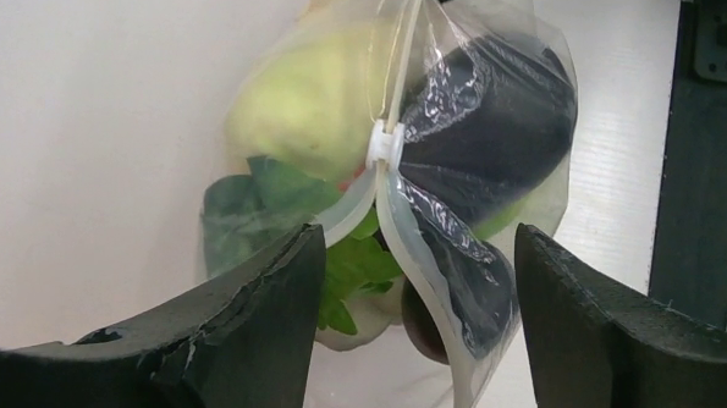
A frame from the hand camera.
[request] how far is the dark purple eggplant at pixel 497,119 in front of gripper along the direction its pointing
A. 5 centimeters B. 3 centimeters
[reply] A
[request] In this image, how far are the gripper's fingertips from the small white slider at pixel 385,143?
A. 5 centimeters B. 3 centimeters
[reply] B
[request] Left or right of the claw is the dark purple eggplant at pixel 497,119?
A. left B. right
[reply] B
